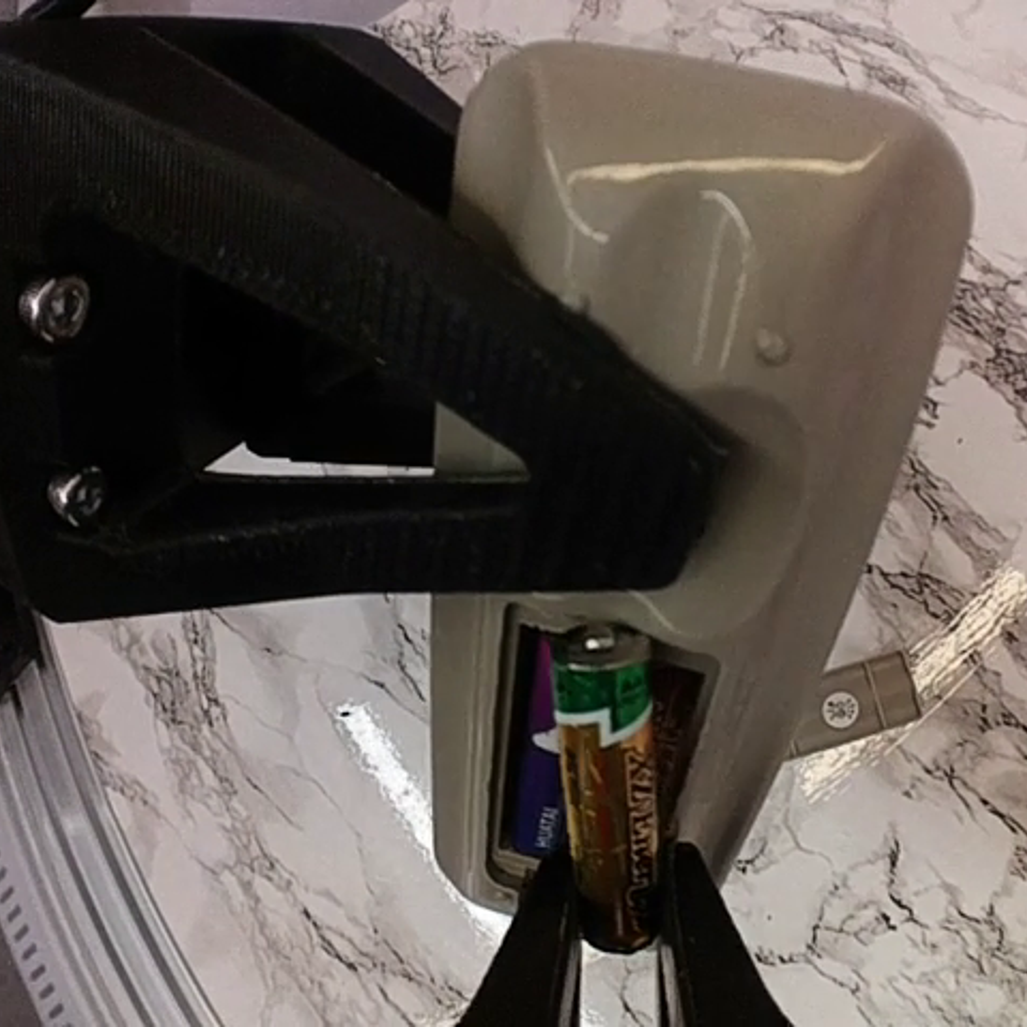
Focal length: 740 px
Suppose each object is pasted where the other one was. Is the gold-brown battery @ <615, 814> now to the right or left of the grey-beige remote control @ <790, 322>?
Right
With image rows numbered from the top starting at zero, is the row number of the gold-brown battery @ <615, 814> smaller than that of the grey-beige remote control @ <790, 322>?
No
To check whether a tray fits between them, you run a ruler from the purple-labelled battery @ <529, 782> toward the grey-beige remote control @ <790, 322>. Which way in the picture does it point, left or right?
Right
